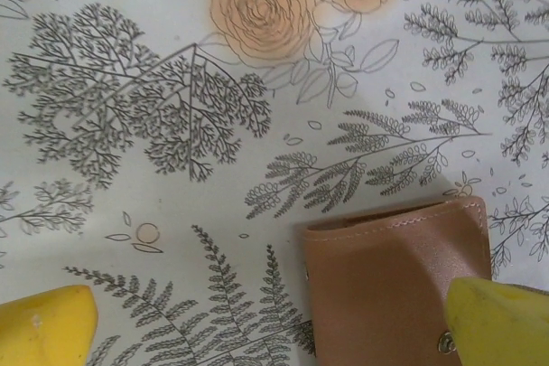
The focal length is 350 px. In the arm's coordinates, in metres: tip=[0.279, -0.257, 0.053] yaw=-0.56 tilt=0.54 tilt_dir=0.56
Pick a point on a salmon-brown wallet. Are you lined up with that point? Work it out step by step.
Salmon-brown wallet: pixel (381, 268)
Spot straight below the gripper: (244, 267)
Offset right in the picture ~ 0.044 m
Offset up in the picture ~ 0.001 m
Picture right, in the arm's axes = (cos(yaw), sin(yaw)) = (cos(-0.56), sin(-0.56)) = (0.847, -0.531)
Picture up, in the arm's axes = (-sin(yaw), cos(yaw)) = (0.531, 0.847)
Move = offset right * picture right + offset up * picture up = 0.044 * (0.847, -0.531) + 0.001 * (0.531, 0.847) = (0.038, -0.023) m
New position = tip + move = (0.279, -0.257) + (0.038, -0.023) = (0.317, -0.280) m
Length of the move = sqrt(0.038**2 + (-0.023)**2) = 0.044 m
Lined up (within 0.02 m)? 0.044 >= 0.02, so no
